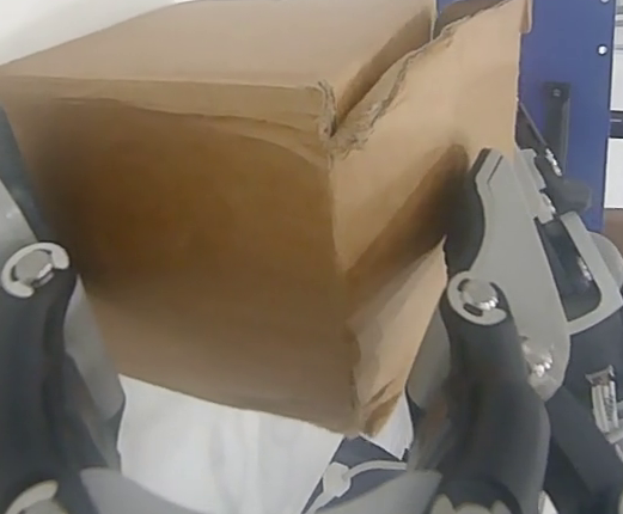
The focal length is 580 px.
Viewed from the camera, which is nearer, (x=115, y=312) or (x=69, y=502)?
(x=69, y=502)

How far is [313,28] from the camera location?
0.389 feet

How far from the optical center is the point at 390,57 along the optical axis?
0.360 ft

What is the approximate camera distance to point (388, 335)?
126mm

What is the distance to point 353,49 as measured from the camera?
103 millimetres

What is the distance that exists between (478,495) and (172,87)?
0.073m

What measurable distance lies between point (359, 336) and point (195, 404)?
0.131 m

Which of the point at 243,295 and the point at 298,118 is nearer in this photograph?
the point at 298,118

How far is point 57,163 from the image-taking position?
10.7 cm

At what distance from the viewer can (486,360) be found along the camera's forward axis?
89 mm

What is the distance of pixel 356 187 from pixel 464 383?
0.035 meters

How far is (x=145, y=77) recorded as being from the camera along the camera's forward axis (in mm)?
96

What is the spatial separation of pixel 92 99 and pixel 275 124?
0.114 feet

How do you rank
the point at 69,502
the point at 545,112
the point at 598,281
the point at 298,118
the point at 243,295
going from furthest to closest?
1. the point at 545,112
2. the point at 598,281
3. the point at 243,295
4. the point at 298,118
5. the point at 69,502

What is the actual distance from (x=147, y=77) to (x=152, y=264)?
0.038m

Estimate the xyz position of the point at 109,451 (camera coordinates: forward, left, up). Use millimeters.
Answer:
(88, 30, -29)

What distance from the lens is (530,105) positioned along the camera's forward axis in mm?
561

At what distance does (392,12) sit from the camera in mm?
123

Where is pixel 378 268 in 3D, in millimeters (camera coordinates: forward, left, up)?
(114, -13, -2)

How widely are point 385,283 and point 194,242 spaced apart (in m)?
0.039

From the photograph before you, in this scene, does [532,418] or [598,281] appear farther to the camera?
[598,281]

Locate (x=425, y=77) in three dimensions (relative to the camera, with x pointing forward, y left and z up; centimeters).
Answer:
(11.1, -2.3, 3.5)

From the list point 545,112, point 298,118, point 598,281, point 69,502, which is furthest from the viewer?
point 545,112
